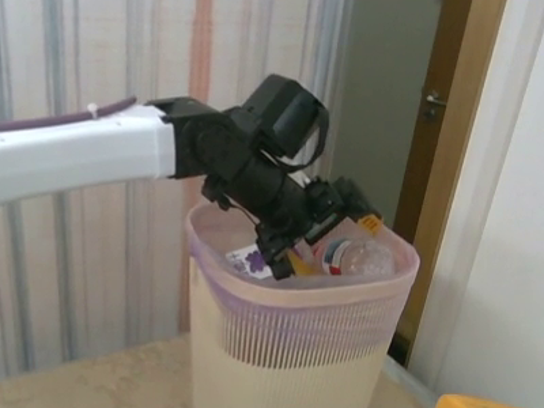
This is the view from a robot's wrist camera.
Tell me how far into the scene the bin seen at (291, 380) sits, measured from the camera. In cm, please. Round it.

Roughly 58 cm

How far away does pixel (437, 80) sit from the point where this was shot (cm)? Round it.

Roughly 227 cm

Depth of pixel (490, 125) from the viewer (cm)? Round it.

Roughly 82 cm

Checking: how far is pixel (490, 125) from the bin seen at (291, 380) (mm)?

Roughly 485 mm

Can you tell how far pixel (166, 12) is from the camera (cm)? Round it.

Roughly 78 cm

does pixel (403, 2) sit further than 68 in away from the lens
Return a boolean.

True

